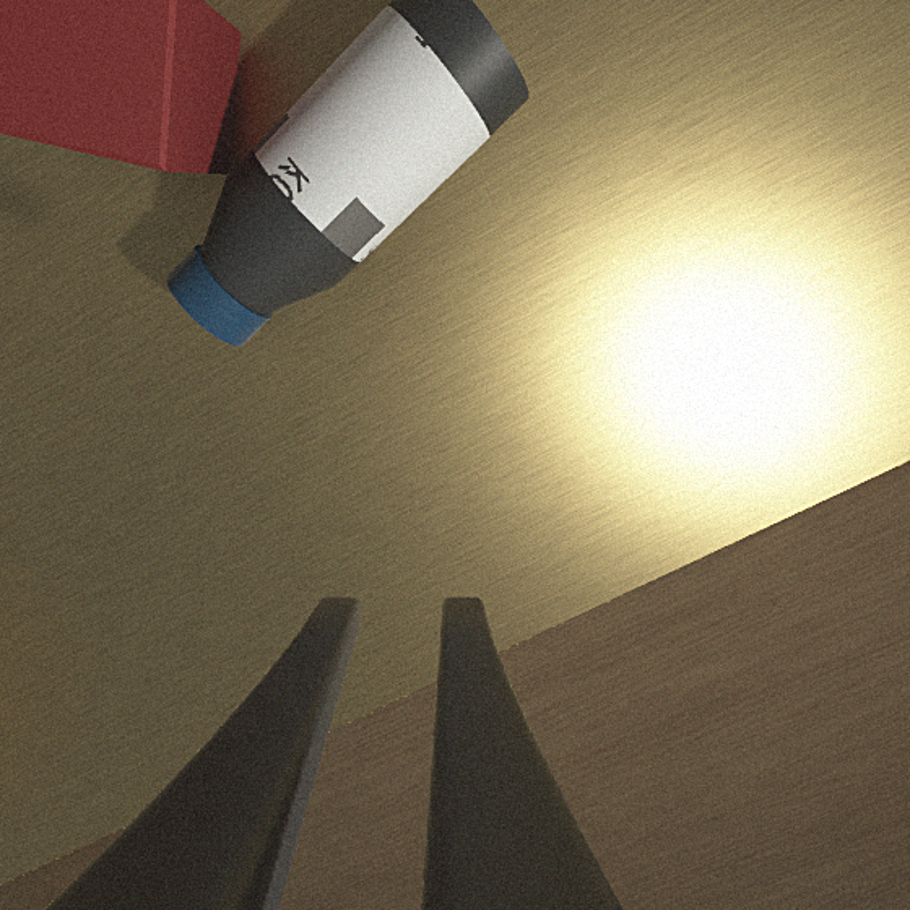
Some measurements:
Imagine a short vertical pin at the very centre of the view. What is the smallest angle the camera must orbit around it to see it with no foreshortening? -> 68°
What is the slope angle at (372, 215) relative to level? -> 44°
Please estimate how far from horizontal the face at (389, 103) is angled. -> 6°
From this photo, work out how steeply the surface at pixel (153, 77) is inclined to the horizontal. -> 0°
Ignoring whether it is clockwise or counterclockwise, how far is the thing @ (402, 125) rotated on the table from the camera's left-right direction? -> 42°
